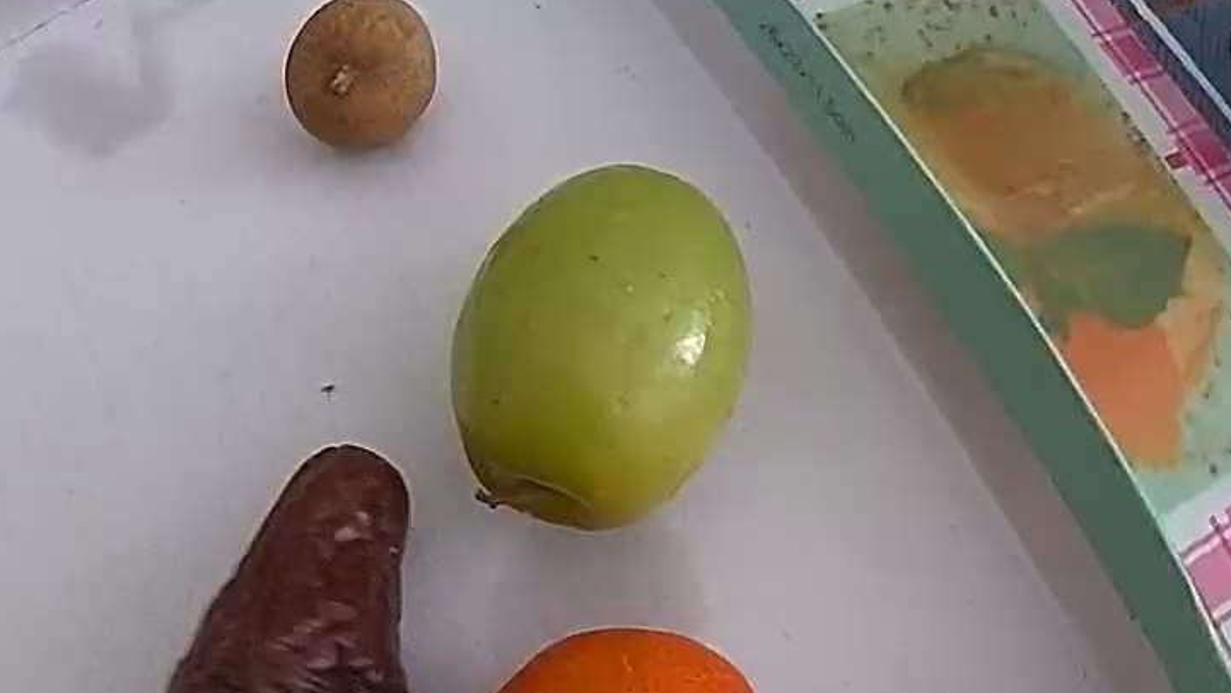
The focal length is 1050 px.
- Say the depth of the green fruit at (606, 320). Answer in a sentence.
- The depth of the green fruit at (606, 320) is 12.4 centimeters.
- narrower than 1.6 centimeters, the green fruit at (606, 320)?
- No.
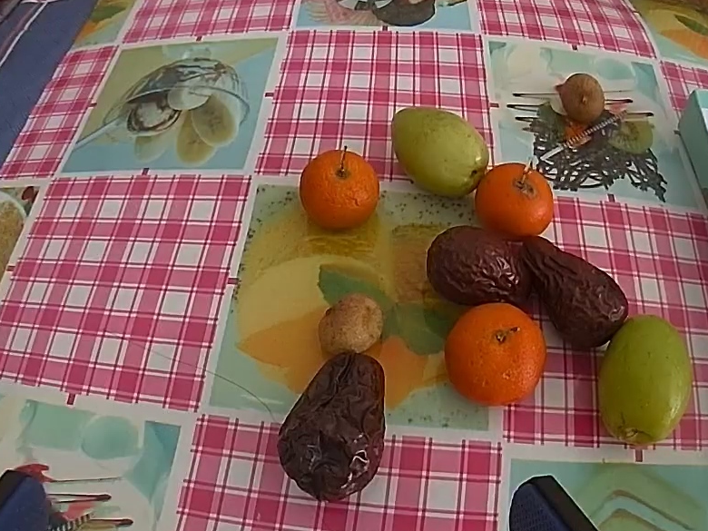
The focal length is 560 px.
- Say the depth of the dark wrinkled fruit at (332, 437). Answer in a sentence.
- The depth of the dark wrinkled fruit at (332, 437) is 17.6 centimeters.
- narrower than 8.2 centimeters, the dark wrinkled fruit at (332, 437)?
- Yes.
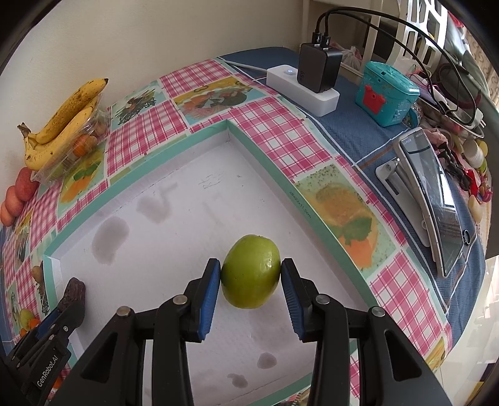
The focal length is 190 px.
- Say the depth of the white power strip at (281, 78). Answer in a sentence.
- The depth of the white power strip at (281, 78) is 22.1 centimeters.
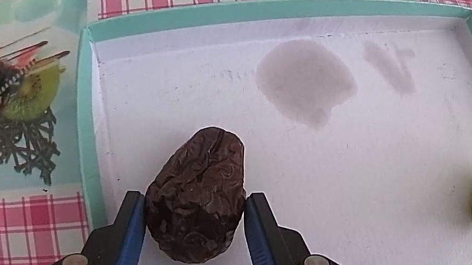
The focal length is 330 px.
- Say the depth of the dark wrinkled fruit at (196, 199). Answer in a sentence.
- The depth of the dark wrinkled fruit at (196, 199) is 10.7 centimeters.
